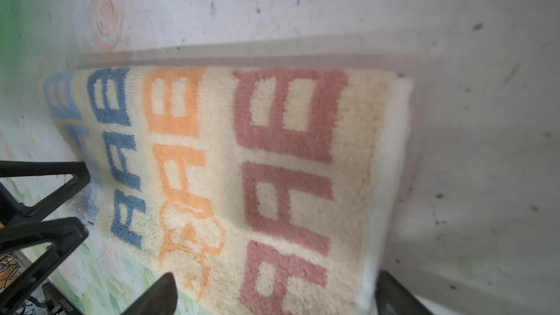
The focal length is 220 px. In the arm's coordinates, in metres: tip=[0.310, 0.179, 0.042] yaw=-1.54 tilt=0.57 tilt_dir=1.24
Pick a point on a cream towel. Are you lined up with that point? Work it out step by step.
Cream towel: pixel (236, 173)
Where the gripper would land: (285, 268)
Gap right in the picture: about -0.024 m
Gap up in the picture: about 0.040 m
Picture right, in the arm's axes = (cos(yaw), sin(yaw)) = (cos(-1.54), sin(-1.54)) = (0.031, -1.000)
Picture up, in the arm's axes = (-sin(yaw), cos(yaw)) = (1.000, 0.031)
Move = gap right * picture right + gap up * picture up = -0.024 * (0.031, -1.000) + 0.040 * (1.000, 0.031) = (0.039, 0.025) m
New position = tip + move = (0.310, 0.179) + (0.039, 0.025) = (0.349, 0.204) m
Length of the move = sqrt(0.039^2 + 0.025^2) = 0.046 m
Lined up (within 0.02 m)? 0.046 >= 0.02, so no
